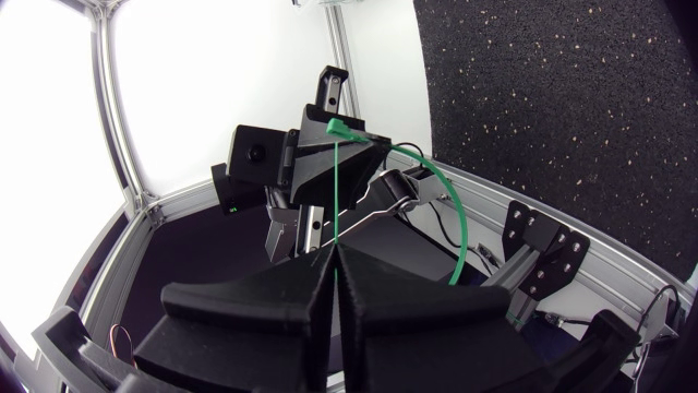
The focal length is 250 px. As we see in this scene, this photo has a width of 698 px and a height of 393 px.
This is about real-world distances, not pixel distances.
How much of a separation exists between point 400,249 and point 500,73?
1560 millimetres

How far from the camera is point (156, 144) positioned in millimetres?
605

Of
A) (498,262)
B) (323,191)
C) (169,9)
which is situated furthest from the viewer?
(169,9)

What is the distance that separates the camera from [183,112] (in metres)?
0.618

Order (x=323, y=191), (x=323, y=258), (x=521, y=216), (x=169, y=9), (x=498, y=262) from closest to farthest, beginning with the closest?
(x=323, y=258), (x=323, y=191), (x=521, y=216), (x=498, y=262), (x=169, y=9)

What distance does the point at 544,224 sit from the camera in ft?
0.848

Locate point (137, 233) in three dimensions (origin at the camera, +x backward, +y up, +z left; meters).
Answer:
(-0.506, -0.134, 0.551)

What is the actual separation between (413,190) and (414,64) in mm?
276

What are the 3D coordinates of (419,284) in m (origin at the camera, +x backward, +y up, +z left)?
(-0.055, -0.025, -0.020)

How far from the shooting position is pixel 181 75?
57.8cm

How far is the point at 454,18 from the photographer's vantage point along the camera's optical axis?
1.058 ft

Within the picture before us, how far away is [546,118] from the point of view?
0.810ft

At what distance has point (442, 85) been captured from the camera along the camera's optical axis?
1.382 ft

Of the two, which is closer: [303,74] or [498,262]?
[498,262]

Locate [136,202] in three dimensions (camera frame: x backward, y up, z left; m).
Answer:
(-0.572, -0.056, 0.617)

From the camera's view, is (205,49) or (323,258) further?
(205,49)

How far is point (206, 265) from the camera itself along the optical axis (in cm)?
176.5

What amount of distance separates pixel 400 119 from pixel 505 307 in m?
0.616

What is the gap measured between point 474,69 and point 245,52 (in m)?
0.623

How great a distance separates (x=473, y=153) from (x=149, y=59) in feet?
2.898

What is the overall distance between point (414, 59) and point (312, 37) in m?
0.389

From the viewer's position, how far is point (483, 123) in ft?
1.197

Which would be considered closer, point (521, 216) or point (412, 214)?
point (521, 216)
